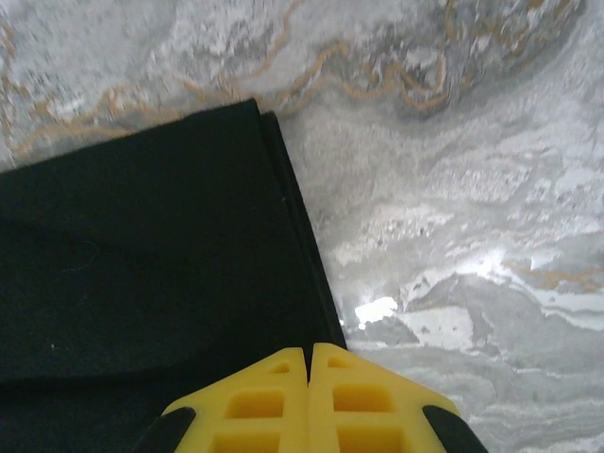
Estimate the camera's range to pixel <441, 260>.
1) 7 centimetres
2) 15 centimetres
3) 10 centimetres
4) 4 centimetres
Answer: 2)
Checking: how far is pixel <267, 125> from my camera right now?
1) 13 centimetres
2) 21 centimetres
Answer: 1)
Estimate how far from the lens pixel <8, 302> is.
1) 9 centimetres
2) 13 centimetres
3) 19 centimetres
4) 6 centimetres
Answer: 2)
Which of these two is further from the camera: pixel <226, 397>, pixel <477, 210>?
1) pixel <477, 210>
2) pixel <226, 397>
Answer: 1)
Please tell me the depth of pixel <127, 151> as seen from the camera.
1) 4 centimetres
2) 7 centimetres
3) 12 centimetres
Answer: 3)
distance camera pixel <80, 212>
1) 28 centimetres
2) 13 centimetres
3) 6 centimetres
4) 3 centimetres
Answer: 2)
Find the real distance, not the image one, between pixel <8, 302> and pixel <441, 260>.
1) 2 centimetres
2) 8 centimetres
3) 16 centimetres
4) 4 centimetres
Answer: 3)
